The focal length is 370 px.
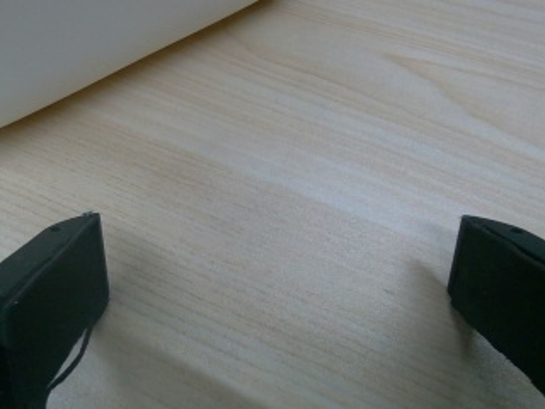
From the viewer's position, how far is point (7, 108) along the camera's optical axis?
0.109 m

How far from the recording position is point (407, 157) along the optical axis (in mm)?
122

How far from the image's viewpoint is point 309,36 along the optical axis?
0.146m

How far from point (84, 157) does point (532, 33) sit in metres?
0.175

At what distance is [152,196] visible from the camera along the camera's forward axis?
0.358 ft

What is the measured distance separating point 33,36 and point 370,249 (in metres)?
0.114

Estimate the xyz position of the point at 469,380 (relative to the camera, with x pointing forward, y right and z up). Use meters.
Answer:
(0.093, 0.047, -0.043)

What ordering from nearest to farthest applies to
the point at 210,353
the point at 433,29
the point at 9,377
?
the point at 9,377, the point at 210,353, the point at 433,29

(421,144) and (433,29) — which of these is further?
(433,29)

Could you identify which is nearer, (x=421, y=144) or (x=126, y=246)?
(x=126, y=246)

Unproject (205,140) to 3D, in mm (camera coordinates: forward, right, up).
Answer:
(120, -22, 21)

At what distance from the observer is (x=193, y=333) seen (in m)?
0.092

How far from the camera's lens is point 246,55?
0.139m

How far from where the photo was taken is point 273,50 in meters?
0.141

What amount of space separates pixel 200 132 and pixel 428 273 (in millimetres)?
81

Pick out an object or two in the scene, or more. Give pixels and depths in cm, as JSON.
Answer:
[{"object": "white bin", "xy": [36, 58], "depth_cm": 10.5}]

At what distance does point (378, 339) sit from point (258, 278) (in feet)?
0.111

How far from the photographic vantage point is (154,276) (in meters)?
0.098
